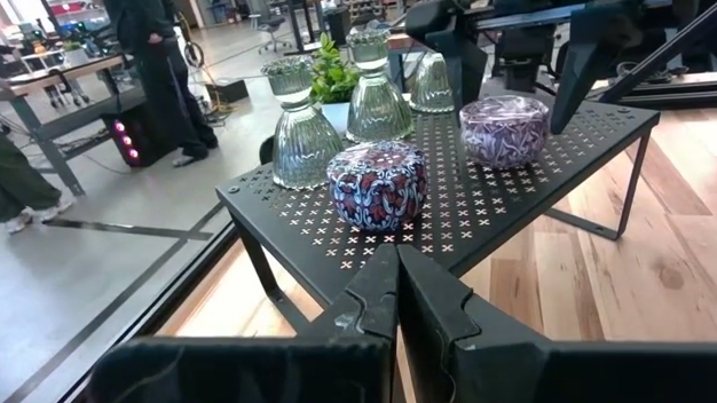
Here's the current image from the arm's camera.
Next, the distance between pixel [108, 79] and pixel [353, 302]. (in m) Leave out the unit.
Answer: 4.57
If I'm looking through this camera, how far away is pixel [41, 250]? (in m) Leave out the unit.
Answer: 2.60
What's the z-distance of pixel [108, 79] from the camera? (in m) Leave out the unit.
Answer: 3.70
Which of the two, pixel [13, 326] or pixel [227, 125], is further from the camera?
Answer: pixel [227, 125]
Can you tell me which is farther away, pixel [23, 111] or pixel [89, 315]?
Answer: pixel [23, 111]
